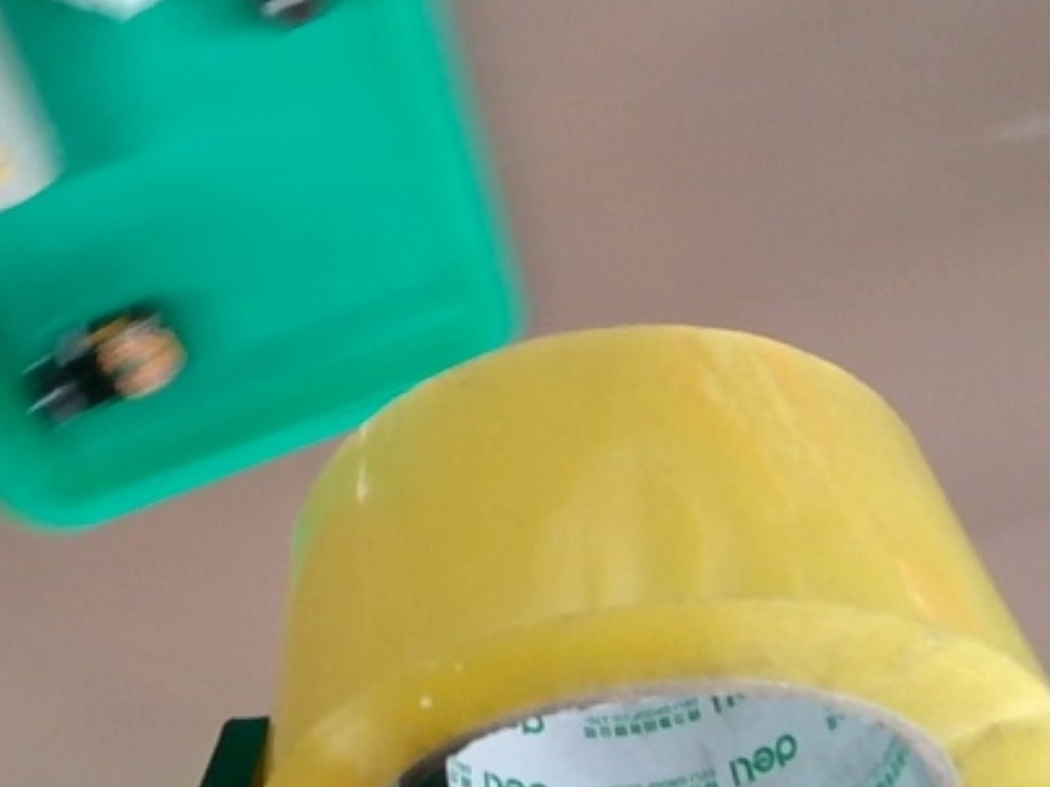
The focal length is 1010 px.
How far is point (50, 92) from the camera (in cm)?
41.3
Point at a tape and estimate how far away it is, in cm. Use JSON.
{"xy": [644, 579], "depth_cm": 10.6}
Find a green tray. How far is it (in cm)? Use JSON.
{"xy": [274, 186], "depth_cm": 45.1}
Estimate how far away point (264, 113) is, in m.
0.43
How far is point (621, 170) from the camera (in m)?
0.48
